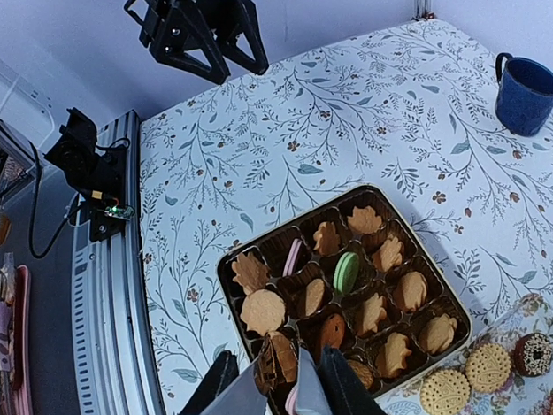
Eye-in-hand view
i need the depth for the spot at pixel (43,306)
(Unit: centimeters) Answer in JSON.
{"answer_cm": 37.7}
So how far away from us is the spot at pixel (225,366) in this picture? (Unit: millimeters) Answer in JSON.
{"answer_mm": 80}
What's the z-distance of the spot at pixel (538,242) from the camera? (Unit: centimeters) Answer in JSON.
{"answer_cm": 25.5}
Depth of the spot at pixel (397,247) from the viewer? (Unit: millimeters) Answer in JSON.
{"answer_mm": 264}
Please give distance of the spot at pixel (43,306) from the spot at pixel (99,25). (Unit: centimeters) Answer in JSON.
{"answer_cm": 50.9}
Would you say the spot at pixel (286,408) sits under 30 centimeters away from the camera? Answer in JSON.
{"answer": true}
